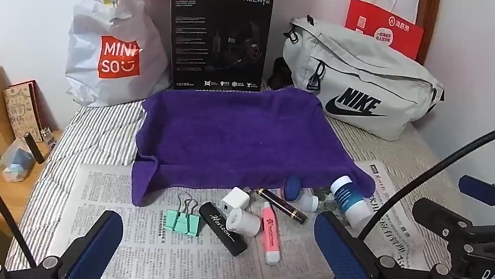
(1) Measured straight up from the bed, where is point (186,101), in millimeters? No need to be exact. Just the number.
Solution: 27
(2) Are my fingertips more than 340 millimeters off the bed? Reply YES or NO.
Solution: NO
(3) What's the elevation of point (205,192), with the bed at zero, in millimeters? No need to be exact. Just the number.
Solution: 0
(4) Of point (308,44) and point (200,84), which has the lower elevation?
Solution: point (200,84)
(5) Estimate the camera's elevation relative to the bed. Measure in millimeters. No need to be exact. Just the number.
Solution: 260
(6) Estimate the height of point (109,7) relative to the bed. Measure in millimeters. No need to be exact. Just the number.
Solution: 230
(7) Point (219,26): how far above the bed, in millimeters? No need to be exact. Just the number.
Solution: 164
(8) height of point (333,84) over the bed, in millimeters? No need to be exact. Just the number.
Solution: 90
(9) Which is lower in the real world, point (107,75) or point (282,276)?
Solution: point (282,276)
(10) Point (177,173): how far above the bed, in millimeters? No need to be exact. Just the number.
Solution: 29
